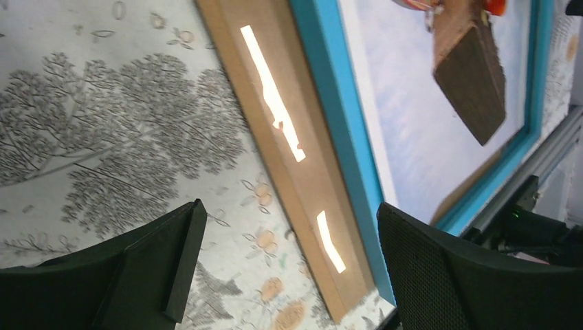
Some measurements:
The point at (157,210) is at a depth of 0.159 m.
The camera is separated from the point at (339,271) by 0.256 m.
A straight line from the point at (476,287) to the point at (140,16) would be 0.162 m long.
The point at (140,16) sits 0.133 m from the camera.
The picture puts the point at (30,247) at a depth of 0.131 m.
Of the point at (465,201) and the point at (476,287), the shallower in depth is the point at (476,287).
The point at (73,83) appears at a camera distance of 0.126 m.
The vector from the point at (157,210) to the point at (339,271) has a length of 0.164 m.
